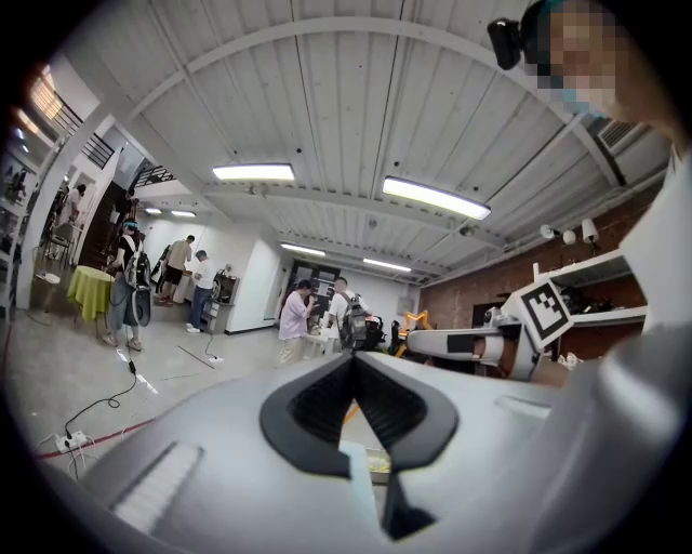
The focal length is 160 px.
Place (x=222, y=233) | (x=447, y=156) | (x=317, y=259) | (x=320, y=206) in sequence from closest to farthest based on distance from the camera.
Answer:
(x=447, y=156) < (x=320, y=206) < (x=222, y=233) < (x=317, y=259)

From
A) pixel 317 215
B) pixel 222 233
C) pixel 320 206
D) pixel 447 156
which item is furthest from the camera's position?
pixel 222 233

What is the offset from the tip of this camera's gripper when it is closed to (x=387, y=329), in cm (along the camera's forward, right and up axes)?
(440.8, 113.1, -152.2)

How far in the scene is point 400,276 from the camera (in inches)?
184.60

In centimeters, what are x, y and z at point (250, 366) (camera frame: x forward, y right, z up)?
(210.8, -151.5, -141.2)

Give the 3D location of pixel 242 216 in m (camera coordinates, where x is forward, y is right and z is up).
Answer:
(3.678, -2.743, 1.517)

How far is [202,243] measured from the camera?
3.461 m

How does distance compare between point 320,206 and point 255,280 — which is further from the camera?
point 255,280

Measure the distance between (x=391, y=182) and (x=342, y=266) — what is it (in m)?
3.442

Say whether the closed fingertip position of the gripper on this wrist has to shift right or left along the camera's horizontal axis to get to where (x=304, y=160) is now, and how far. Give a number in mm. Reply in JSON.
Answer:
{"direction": "left", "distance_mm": 576}

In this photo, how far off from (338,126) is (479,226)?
2.505 metres

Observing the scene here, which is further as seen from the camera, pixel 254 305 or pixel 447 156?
pixel 254 305

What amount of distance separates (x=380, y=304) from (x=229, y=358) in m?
3.816

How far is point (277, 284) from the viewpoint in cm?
491.7

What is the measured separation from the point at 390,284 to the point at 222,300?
14.391 feet

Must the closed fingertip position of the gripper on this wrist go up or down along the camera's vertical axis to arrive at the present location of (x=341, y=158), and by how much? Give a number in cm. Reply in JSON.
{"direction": "up", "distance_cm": 145.3}

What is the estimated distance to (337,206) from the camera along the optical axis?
2320 millimetres

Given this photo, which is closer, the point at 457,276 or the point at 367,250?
the point at 457,276

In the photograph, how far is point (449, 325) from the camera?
11.472 ft

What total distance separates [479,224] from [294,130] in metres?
2.894

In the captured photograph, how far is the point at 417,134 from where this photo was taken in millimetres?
1199

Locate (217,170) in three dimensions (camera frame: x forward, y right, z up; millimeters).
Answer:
(1556, -1689, 1360)

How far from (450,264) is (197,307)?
5.947 metres

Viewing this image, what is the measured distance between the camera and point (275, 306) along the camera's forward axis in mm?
5014

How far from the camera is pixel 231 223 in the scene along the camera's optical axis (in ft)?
11.901

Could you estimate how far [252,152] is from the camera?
1703 millimetres

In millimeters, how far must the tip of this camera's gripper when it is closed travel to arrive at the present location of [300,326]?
2139
